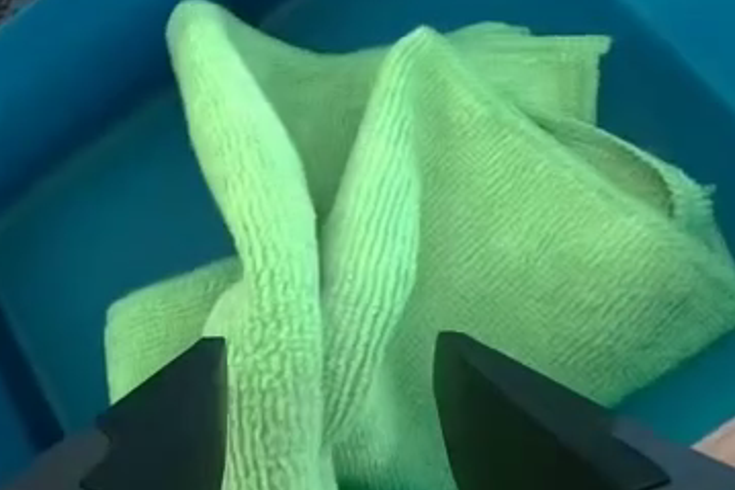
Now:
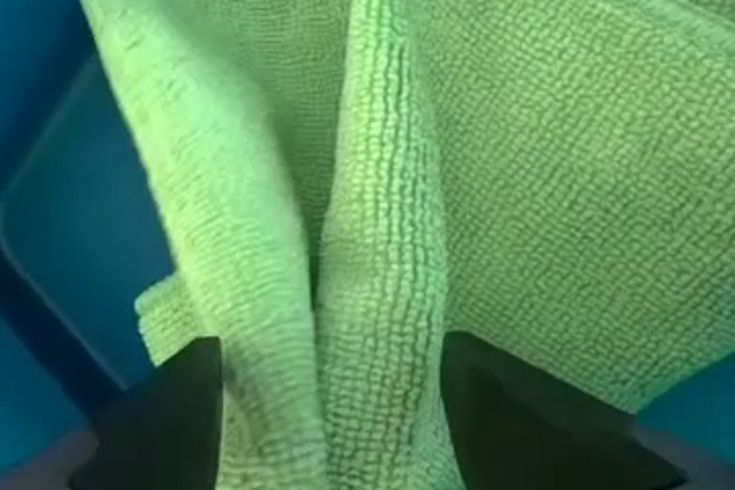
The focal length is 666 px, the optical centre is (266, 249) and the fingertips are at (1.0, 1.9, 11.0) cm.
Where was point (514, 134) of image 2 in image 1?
[453, 220]
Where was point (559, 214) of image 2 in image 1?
[477, 281]
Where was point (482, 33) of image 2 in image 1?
[442, 149]
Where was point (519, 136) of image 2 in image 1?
[456, 221]
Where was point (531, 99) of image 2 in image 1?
[468, 198]
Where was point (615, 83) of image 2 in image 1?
[526, 197]
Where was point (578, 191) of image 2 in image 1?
[492, 267]
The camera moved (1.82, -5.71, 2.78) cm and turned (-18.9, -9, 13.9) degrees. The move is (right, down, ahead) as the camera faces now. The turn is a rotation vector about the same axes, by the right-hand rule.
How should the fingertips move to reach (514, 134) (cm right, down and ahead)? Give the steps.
Match in image 1: (453, 220)
Lens distortion: small
Corrected for the turn = (453, 220) rotated by (18.9, 9, -13.9) degrees = (551, -86)
Shift in y = -86 - 134 = -220 px
Pixels from centre = -86 - 249 = -335 px
Depth = (focal length * move down - pixels from centre * move ahead) / shift = (666 * (-5.71) - (-335) * 2.78) / (-220) = (-3802.86 - (-931.3)) / (-220) = -2871.56 / (-220) = 13.1 cm
Right of the camera = (x - centre x) * depth / focal length = (514 - 266) * 13.1 / 666 = 4.9 cm
Down from the camera = (y - centre y) * depth / focal length = (134 - 249) * 13.1 / 666 = -2.3 cm
Offset = (right, down, depth) - fingertips = (4.9, -2.3, 13.1) - (1.0, 1.9, 11.0) = (3.9, -4.2, 2.1) cm
If I closed now, would that point be between the fingertips? no
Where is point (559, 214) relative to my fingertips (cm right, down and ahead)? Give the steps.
Match in image 1: (477, 281)
Lens distortion: small
Corrected for the turn = (477, 281) rotated by (18.9, 9, -13.9) degrees = (588, -21)
Shift in y = -21 - 214 = -235 px
Pixels from centre = -21 - 249 = -270 px
Depth = (focal length * move down - pixels from centre * move ahead) / shift = (666 * (-5.71) - (-270) * 2.78) / (-235) = (-3802.86 - (-750.6)) / (-235) = -3052.26 / (-235) = 13.0 cm
Right of the camera = (x - centre x) * depth / focal length = (559 - 266) * 13.0 / 666 = 5.7 cm
Down from the camera = (y - centre y) * depth / focal length = (214 - 249) * 13.0 / 666 = -0.7 cm
Offset = (right, down, depth) - fingertips = (5.7, -0.7, 13.0) - (1.0, 1.9, 11.0) = (4.7, -2.6, 2.0) cm
If I closed now, would that point be between the fingertips? no
